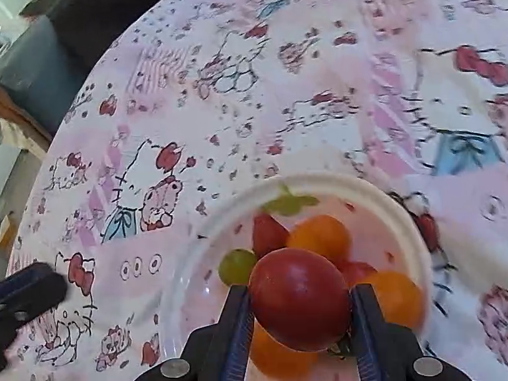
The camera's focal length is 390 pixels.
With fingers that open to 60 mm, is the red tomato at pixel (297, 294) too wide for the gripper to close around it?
No.

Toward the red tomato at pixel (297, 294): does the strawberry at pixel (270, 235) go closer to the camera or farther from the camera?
Closer.

